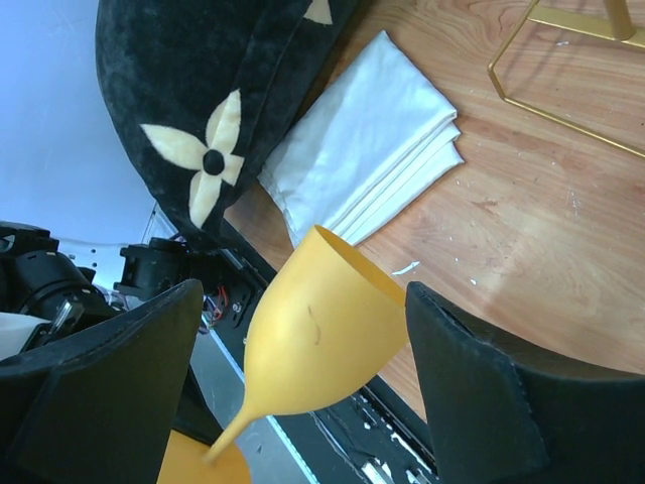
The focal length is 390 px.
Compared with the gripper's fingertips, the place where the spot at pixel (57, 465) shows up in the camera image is lower.
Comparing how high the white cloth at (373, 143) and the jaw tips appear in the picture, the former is higher.
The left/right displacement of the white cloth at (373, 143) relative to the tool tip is 66 millimetres right.
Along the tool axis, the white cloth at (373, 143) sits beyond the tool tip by 284 millimetres.
